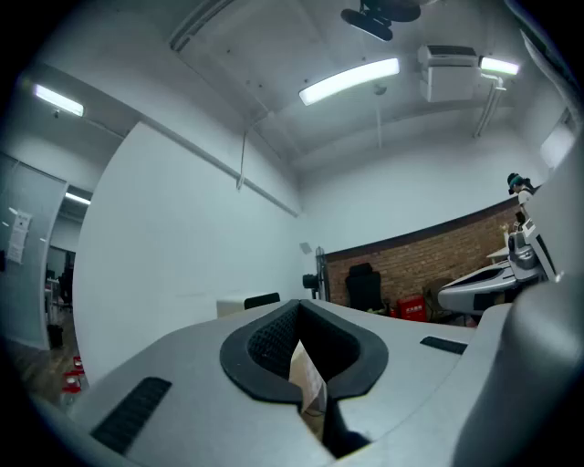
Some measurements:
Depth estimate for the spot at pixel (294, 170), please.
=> 2.52 m
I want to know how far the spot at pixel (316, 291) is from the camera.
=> 1.43 m
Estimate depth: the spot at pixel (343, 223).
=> 2.05 m
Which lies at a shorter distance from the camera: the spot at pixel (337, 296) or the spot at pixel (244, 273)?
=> the spot at pixel (244, 273)
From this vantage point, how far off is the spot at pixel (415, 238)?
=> 1.62 m
